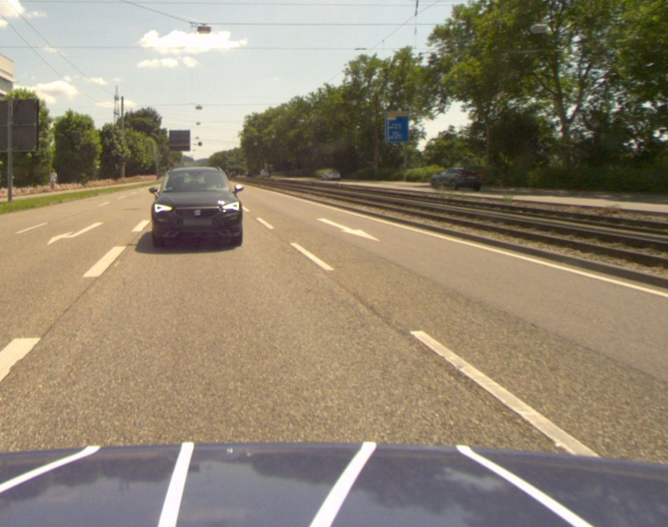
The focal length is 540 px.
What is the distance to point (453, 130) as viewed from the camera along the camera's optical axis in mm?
71565

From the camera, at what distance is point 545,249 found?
12.1m

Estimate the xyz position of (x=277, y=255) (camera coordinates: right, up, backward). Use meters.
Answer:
(-1.12, 0.13, -10.15)

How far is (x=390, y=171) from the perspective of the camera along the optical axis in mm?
69905

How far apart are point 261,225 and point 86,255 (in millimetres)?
6028

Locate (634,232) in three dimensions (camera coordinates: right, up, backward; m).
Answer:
(6.48, 0.88, -14.61)

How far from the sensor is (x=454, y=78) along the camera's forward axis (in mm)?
41718

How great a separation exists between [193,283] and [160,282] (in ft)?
1.62

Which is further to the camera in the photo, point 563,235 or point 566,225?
point 566,225

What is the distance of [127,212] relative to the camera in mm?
20170

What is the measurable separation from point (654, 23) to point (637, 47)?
5.33ft

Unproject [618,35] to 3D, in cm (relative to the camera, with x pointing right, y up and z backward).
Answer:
(1519, 1300, -3373)

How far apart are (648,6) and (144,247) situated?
1164 inches

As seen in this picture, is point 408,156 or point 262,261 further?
point 408,156

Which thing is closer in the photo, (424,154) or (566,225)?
(566,225)

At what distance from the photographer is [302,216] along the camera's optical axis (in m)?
18.4

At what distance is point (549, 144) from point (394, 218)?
3303 centimetres

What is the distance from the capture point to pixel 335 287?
777cm

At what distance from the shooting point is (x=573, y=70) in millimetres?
44327

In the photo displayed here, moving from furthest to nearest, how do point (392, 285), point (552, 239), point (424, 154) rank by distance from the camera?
point (424, 154) → point (552, 239) → point (392, 285)

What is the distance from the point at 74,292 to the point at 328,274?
381cm

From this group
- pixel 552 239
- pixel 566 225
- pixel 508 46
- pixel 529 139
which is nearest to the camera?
pixel 552 239

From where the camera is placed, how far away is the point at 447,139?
72.1m
